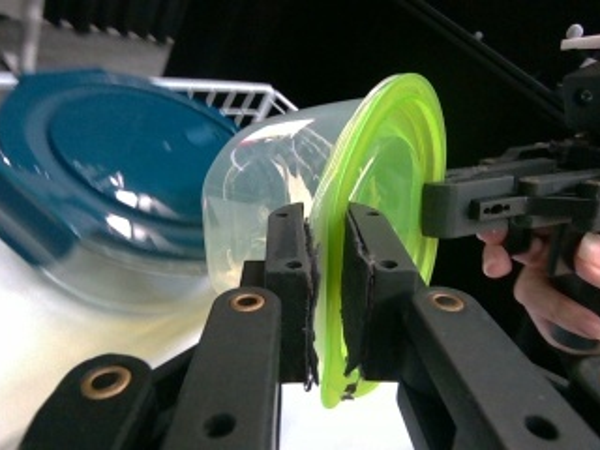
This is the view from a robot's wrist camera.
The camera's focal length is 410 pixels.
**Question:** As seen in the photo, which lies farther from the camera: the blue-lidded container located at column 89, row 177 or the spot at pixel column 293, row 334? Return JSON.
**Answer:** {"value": "blue-lidded container located at column 89, row 177"}

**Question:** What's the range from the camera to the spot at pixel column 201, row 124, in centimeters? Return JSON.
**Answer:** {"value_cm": 25.8}

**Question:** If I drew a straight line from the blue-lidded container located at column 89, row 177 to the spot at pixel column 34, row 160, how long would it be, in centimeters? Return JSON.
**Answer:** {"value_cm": 2.1}

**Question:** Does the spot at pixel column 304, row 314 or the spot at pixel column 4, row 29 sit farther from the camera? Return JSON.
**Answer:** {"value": "spot at pixel column 4, row 29"}

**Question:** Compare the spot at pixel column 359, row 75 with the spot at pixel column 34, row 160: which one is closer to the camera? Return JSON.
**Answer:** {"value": "spot at pixel column 34, row 160"}

